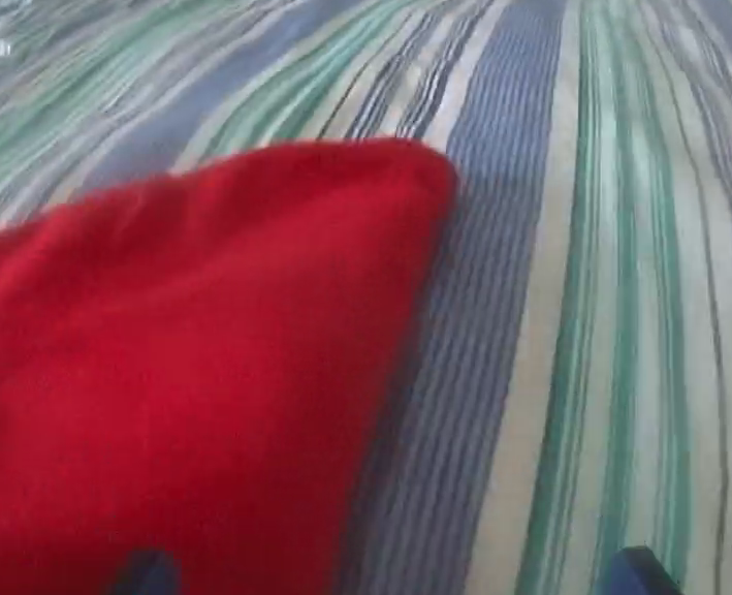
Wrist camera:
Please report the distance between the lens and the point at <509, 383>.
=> 21.8 cm.
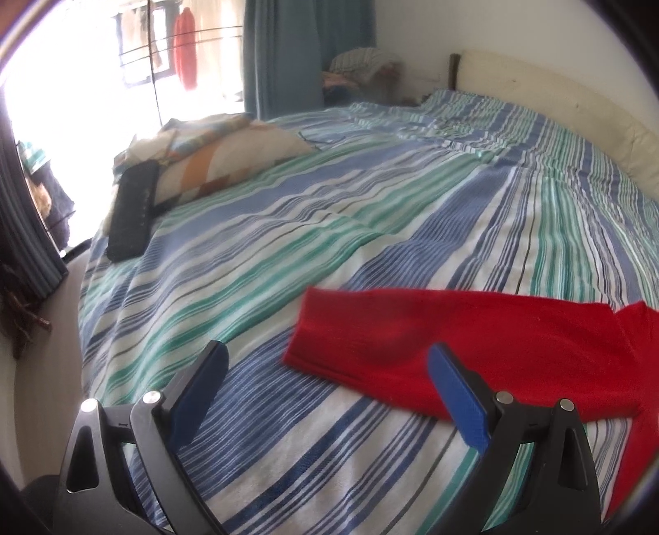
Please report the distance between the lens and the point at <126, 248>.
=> 26.1 cm.
